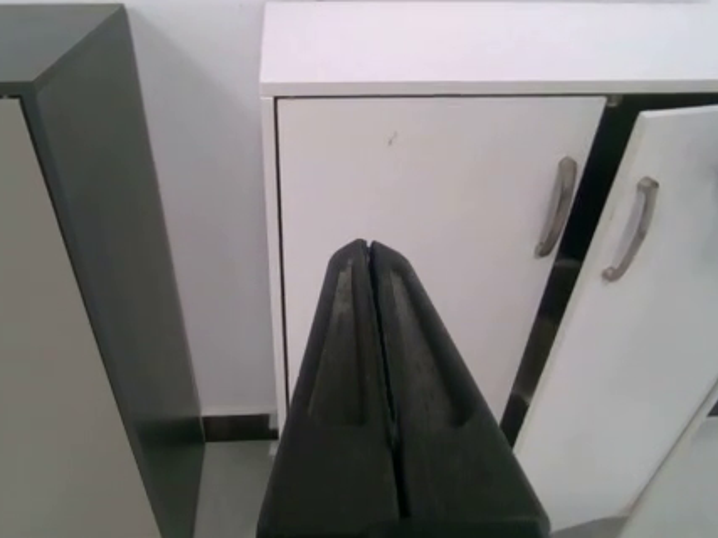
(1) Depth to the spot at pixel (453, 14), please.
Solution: Approx. 22.7 in.
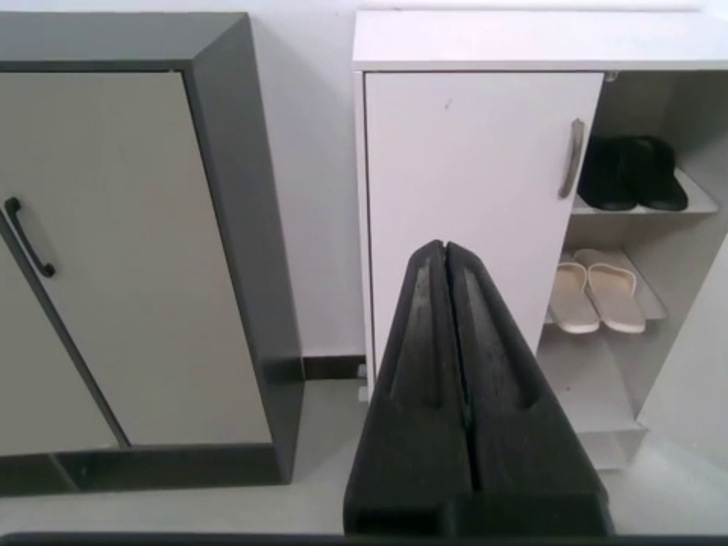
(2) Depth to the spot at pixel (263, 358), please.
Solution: Approx. 30.1 in.
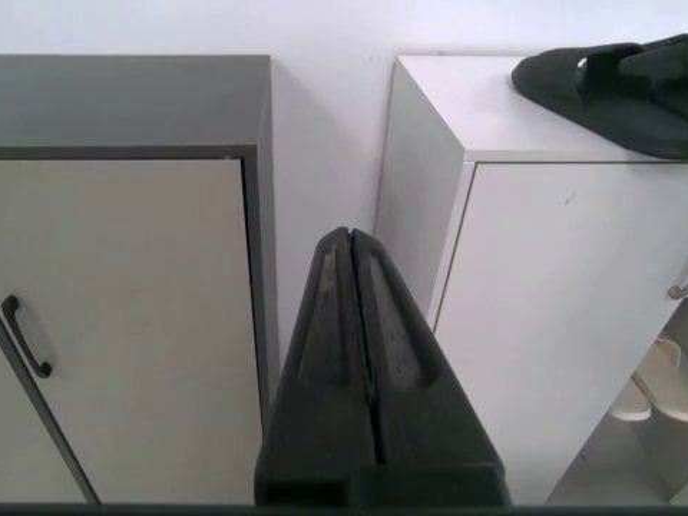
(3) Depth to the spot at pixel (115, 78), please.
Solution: Approx. 18.3 in.
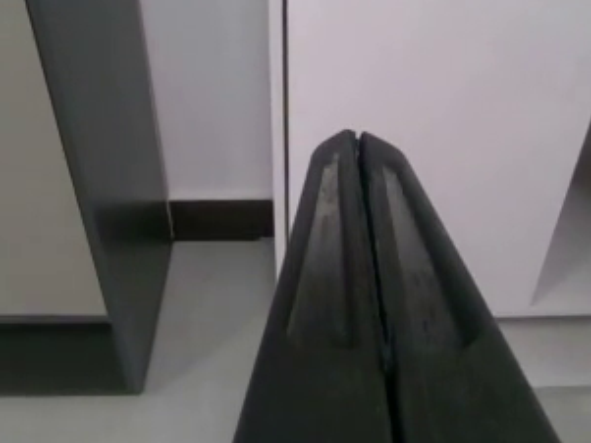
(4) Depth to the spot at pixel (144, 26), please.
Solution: Approx. 28.8 in.
